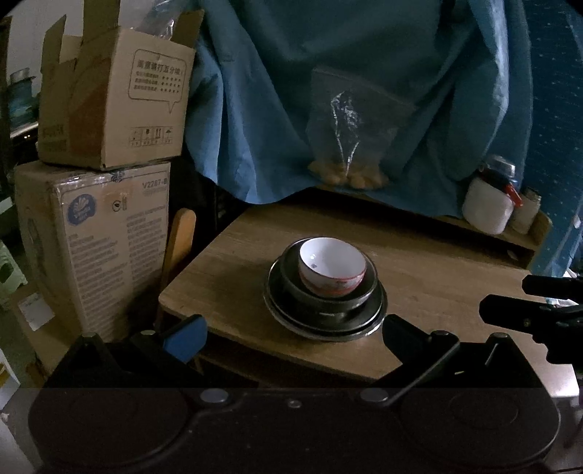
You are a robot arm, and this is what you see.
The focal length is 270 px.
> Which is more close to camera, the spot at pixel <456, 269> or the white bowl at pixel <332, 267>?
The white bowl at pixel <332, 267>.
> If you measured from the camera, would the spot at pixel <243, 75> or the dark bowl at pixel <328, 306> be closer?
The dark bowl at pixel <328, 306>.
> Could you check which is nearer to the camera, the plate at pixel <324, 328> or the spot at pixel <342, 46>?
The plate at pixel <324, 328>.
> Can you tell if the spot at pixel <172, 233> is more than 30 inches away from the camera? True or false?
False.
